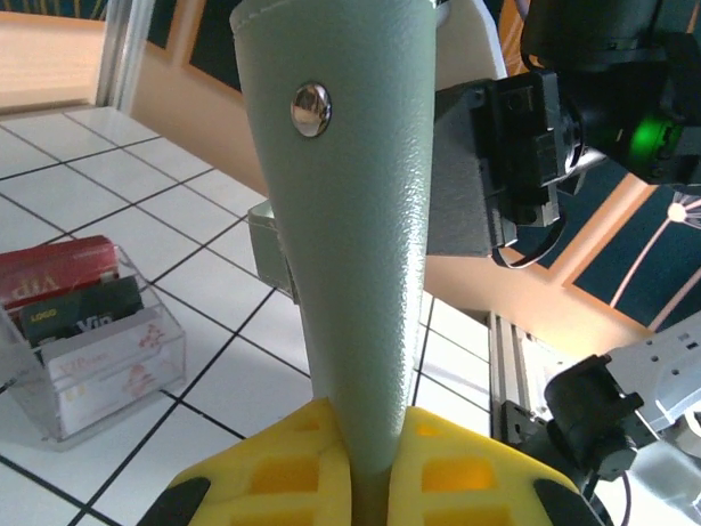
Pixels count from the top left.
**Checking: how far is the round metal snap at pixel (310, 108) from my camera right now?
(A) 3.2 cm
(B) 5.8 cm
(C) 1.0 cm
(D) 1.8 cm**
(B) 5.8 cm

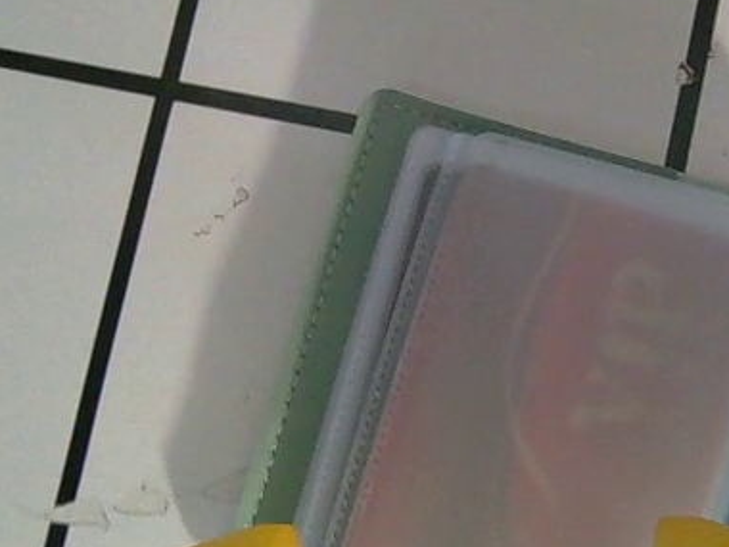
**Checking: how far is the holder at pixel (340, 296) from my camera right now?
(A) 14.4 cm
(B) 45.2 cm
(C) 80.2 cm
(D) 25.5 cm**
(A) 14.4 cm

